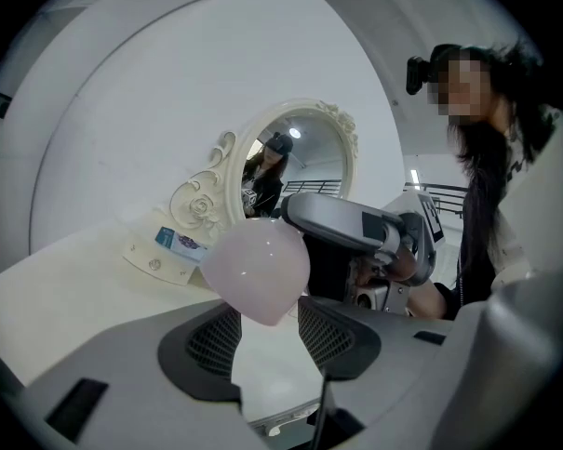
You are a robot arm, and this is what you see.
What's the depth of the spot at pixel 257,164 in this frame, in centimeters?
It's about 44.1cm away.
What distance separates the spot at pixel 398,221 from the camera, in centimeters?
Looks like 10.4cm.
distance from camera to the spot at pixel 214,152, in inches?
Close to 14.1in.
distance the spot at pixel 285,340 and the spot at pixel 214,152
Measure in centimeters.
Around 57.7cm.
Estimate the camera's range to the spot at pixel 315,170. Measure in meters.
Roughly 0.584m from the viewpoint.
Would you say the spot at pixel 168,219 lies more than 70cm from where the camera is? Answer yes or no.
no
